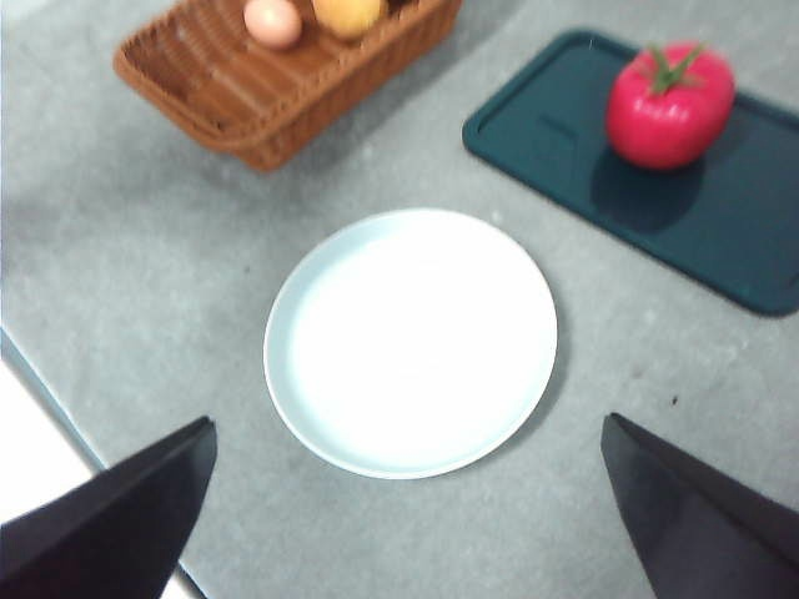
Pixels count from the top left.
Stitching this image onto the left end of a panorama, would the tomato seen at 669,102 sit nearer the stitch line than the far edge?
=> Yes
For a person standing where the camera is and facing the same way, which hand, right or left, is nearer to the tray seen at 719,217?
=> Right
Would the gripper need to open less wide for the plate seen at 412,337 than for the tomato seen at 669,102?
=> No
